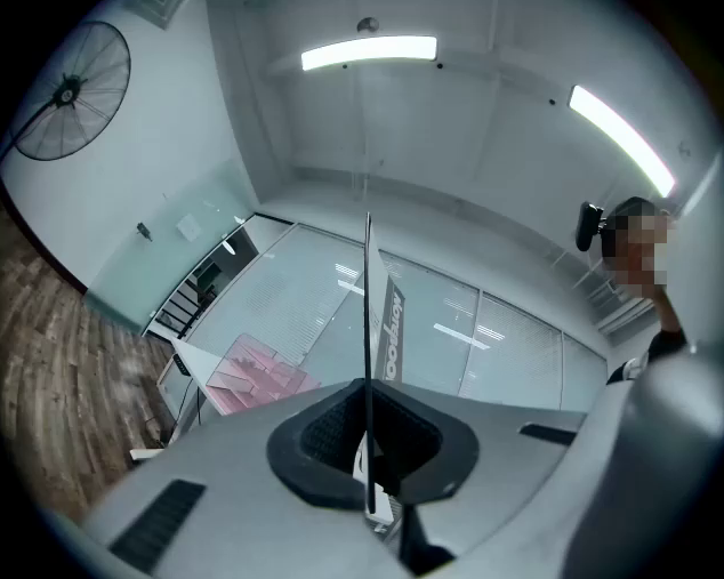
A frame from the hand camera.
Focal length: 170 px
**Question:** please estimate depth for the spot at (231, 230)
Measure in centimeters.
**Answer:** Around 201.1 centimeters.

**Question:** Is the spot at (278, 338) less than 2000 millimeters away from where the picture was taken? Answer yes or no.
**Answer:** Yes

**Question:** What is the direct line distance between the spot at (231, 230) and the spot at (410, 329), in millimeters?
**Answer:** My estimate is 2581 millimeters.

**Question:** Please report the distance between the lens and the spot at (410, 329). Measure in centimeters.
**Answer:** I'd estimate 124.2 centimeters.

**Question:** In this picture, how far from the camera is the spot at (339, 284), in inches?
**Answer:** 59.0 inches or so.

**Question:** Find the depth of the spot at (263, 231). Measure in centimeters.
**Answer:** Roughly 247.3 centimeters.

